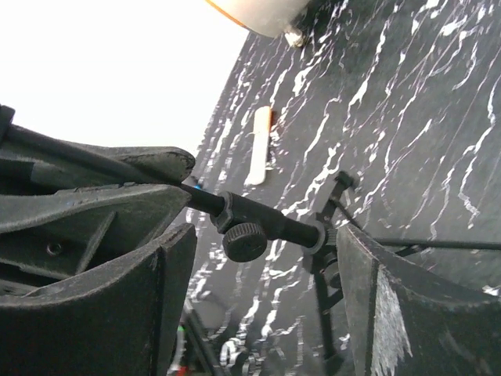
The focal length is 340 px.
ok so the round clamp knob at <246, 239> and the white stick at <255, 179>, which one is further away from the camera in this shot white stick
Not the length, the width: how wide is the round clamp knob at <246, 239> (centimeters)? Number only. 2.1
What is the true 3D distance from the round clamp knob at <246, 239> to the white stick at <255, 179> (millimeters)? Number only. 299
